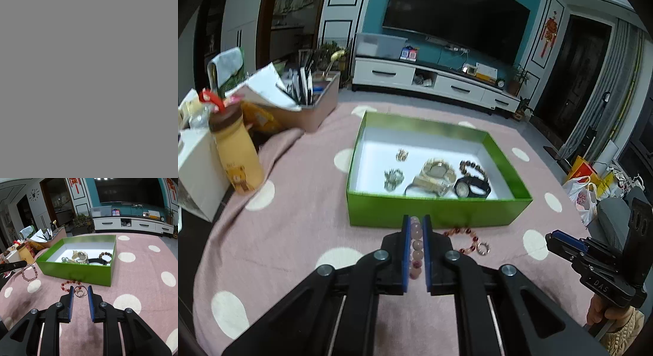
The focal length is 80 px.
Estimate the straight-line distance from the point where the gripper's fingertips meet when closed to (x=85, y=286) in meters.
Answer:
0.11

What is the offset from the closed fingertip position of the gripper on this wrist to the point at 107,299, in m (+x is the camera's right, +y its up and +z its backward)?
(0.057, -0.045, -0.069)

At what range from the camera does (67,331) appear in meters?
0.14

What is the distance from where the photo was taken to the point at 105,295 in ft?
0.68

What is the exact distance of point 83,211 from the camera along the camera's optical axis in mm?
1814

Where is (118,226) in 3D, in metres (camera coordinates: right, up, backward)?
(0.648, 0.867, -1.579)

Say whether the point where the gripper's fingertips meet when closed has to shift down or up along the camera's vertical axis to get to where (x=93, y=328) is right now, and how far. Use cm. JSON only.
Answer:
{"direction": "down", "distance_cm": 9.6}

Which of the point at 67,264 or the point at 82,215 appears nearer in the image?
the point at 67,264

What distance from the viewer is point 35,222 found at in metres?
2.39

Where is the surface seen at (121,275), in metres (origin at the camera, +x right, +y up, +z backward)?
(0.103, -0.027, -0.248)

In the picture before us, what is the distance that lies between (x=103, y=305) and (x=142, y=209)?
2253mm

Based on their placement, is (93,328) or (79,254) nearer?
(93,328)

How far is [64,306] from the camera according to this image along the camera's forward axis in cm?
7.5

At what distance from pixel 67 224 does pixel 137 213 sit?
2843 mm

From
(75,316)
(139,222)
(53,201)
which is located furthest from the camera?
(53,201)

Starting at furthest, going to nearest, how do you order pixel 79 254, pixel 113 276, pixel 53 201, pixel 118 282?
pixel 53 201 → pixel 79 254 → pixel 113 276 → pixel 118 282

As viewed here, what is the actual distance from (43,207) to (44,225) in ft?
2.26

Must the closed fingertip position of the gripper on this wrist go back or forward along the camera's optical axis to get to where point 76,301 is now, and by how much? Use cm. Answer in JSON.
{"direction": "forward", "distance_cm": 7.9}

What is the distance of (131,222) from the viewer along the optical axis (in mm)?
1430

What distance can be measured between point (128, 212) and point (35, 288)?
2.19m

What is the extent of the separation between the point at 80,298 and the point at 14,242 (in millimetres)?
487

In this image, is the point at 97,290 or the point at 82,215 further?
the point at 82,215

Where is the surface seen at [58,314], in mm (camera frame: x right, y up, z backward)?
(-27, -44, -65)

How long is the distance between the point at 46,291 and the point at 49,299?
3.9 centimetres

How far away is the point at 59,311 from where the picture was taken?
0.224ft

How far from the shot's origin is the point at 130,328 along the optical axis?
0.150ft

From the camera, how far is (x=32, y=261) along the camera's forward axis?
422 millimetres
